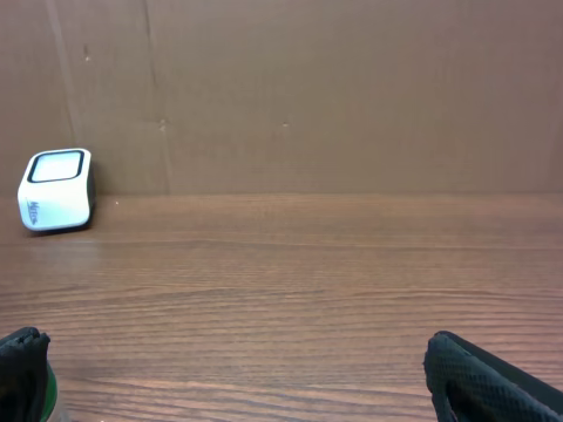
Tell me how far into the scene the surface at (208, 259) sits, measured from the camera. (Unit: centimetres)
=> about 45.8 centimetres
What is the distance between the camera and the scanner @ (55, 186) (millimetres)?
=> about 488 millimetres
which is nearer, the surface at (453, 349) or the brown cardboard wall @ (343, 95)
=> the surface at (453, 349)
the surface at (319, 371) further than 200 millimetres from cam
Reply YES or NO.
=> YES
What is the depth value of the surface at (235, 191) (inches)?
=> about 25.3 inches
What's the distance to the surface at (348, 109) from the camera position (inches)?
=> about 23.1 inches
